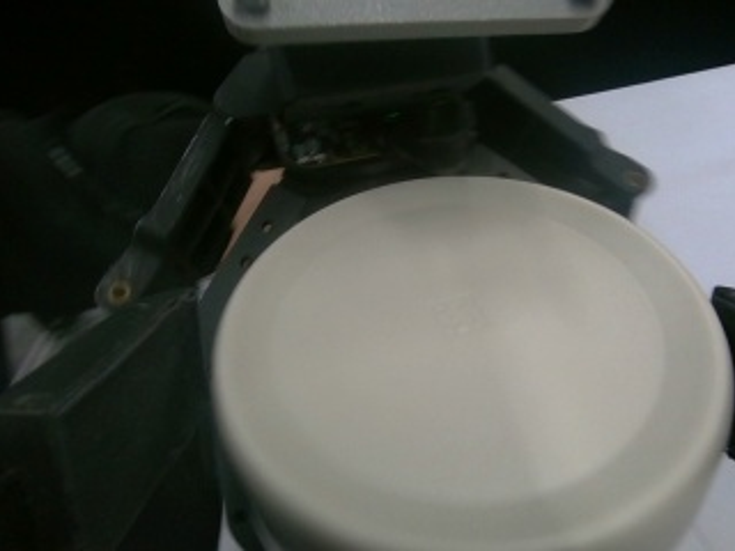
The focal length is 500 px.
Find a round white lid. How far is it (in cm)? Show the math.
Pixel: (474, 379)
Endpoints: (214, 363), (726, 363)
Size in pixels = 726 - 214 = 512 px
Real size ≈ 7.2 cm
Depth = focal length · real size / size in pixels = 500 · 7.2 / 512 = 7.0 cm
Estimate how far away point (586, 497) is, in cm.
5.7
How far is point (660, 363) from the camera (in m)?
0.070
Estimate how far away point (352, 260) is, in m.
0.084
